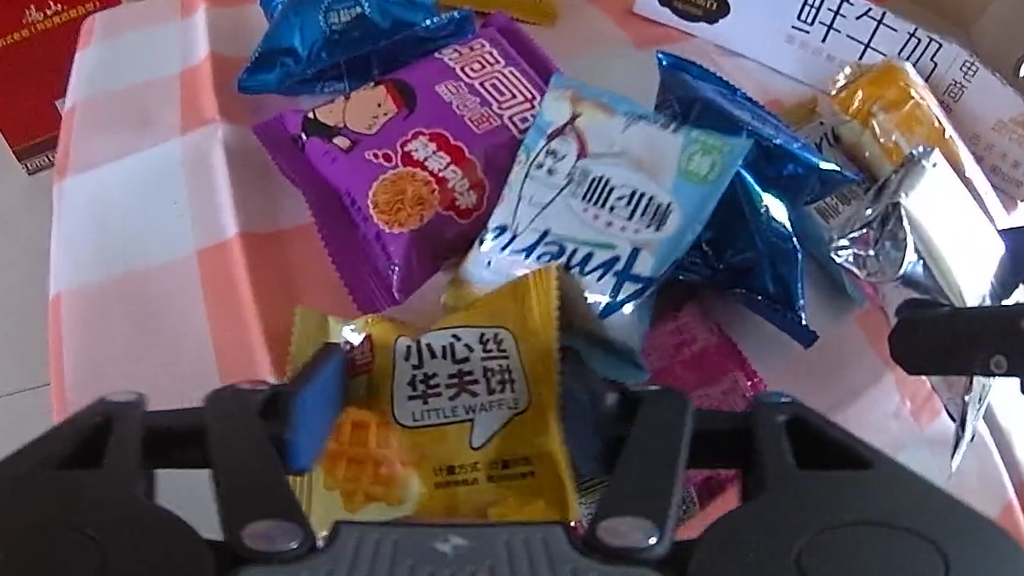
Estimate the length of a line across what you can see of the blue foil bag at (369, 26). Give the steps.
Real span ≈ 8.3 cm
Endpoints: (264, 32), (475, 22)
Span in the image = √((475 - 264)² + (32 - 22)²) = 211 px
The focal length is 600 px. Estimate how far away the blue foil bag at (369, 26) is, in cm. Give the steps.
Distance from the camera = focal length · real span / span in the image = 600 · 8.3 / 211 = 23.6 cm
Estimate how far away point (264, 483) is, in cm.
6.9
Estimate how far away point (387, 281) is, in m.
0.18
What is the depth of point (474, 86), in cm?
21.0
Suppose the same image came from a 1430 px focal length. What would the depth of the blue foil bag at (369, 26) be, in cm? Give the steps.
Distance from the camera = focal length · real span / span in the image = 1430 · 8.3 / 211 = 56.3 cm
